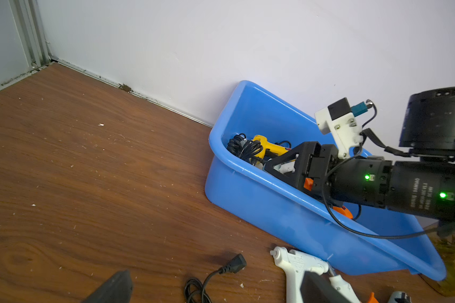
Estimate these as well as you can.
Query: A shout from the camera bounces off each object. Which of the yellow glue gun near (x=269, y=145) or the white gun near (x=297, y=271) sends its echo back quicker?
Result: The white gun
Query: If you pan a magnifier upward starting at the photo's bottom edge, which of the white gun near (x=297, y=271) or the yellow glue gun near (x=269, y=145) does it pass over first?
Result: The white gun
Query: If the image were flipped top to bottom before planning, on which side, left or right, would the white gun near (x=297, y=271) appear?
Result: Right
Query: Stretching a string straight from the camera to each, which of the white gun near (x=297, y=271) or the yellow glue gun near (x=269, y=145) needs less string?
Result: The white gun
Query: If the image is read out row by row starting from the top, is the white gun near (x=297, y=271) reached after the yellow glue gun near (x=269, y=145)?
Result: Yes
